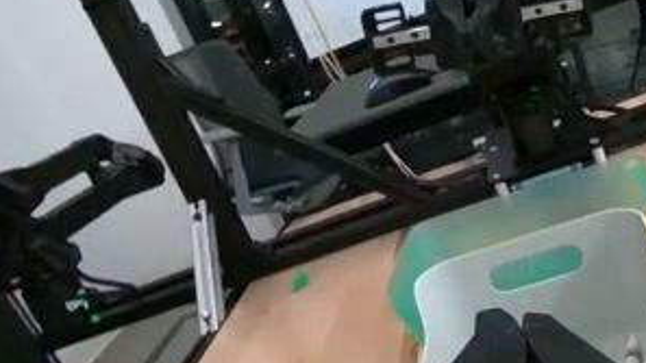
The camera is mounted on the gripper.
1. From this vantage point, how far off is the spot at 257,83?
The spot at 257,83 is at a depth of 335.2 cm.
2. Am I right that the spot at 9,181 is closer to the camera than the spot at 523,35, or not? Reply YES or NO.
NO
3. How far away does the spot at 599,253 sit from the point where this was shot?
The camera's distance to the spot at 599,253 comes out to 38.2 cm.
